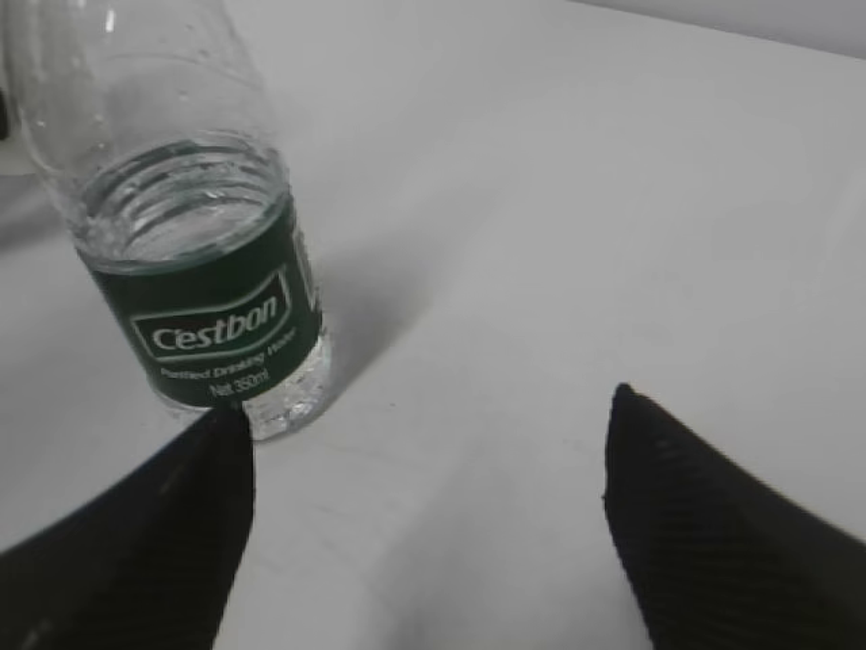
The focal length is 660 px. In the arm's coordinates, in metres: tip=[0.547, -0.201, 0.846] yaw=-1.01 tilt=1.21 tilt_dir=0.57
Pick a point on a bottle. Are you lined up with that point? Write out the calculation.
Bottle: at (181, 209)
Going straight down, the gripper lands at: (428, 614)
Error right in the picture ≈ -0.063 m
Error up in the picture ≈ 0.073 m
Picture right, in the arm's axes = (cos(yaw), sin(yaw)) = (cos(-1.01), sin(-1.01)) = (0.532, -0.847)
Picture up, in the arm's axes = (-sin(yaw), cos(yaw)) = (0.847, 0.532)
Move = error right × picture right + error up × picture up = -0.063 × (0.532, -0.847) + 0.073 × (0.847, 0.532) = (0.028, 0.092) m
New position = tip + move = (0.547, -0.201) + (0.028, 0.092) = (0.575, -0.109) m
Length of the move = √(0.028² + 0.092²) = 0.096 m
Lined up (within 0.02 m)? 0.096 ≥ 0.02, so no
